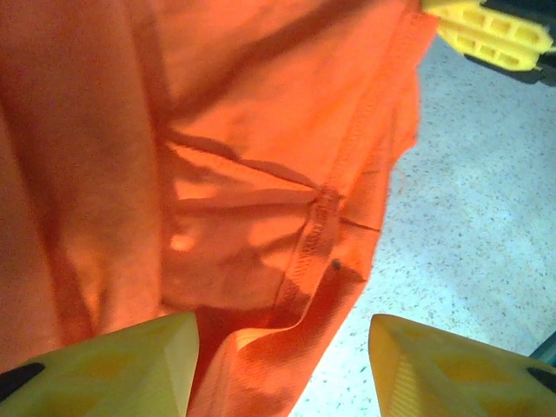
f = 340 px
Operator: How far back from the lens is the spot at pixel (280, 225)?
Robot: 20.9 centimetres
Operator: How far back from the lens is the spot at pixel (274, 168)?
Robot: 20.4 centimetres
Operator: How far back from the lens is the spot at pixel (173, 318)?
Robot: 8.4 centimetres
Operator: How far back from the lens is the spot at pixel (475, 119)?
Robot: 31.8 centimetres
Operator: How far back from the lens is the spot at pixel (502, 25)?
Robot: 15.0 centimetres
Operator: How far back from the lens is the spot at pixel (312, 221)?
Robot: 21.4 centimetres
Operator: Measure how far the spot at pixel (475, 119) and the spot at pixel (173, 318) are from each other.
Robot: 33.5 centimetres
